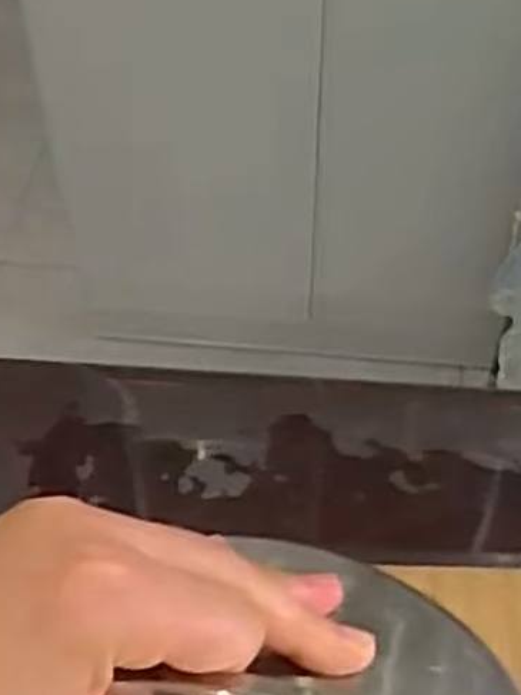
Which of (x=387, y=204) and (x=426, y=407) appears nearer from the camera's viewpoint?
(x=426, y=407)

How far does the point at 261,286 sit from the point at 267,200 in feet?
0.50

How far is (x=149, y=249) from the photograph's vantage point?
5.428 feet

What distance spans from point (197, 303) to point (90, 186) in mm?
258

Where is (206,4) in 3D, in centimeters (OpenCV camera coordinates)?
(-7.0, -44.2, 130.1)

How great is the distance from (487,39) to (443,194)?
10.78 inches

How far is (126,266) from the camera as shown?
1.68m

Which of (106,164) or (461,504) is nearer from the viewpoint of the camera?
(461,504)

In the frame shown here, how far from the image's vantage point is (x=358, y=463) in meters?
0.66

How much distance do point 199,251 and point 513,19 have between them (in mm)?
636

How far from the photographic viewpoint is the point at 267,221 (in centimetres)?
158.8

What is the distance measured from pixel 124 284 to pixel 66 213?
0.17 meters

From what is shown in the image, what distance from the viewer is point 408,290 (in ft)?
5.22

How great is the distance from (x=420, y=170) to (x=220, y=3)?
1.235 ft

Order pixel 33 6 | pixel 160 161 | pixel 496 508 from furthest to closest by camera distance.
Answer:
pixel 160 161, pixel 33 6, pixel 496 508

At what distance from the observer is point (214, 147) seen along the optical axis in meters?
1.52

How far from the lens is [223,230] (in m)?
1.61

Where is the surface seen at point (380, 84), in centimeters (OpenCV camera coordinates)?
(16.1, -35.4, 135.7)

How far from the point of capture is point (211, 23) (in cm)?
133.5

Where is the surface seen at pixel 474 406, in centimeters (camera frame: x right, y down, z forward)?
(14.2, 3.8, 67.9)

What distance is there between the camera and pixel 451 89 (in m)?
1.34

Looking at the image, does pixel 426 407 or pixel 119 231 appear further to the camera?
pixel 119 231

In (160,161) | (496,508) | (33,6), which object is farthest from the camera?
(160,161)
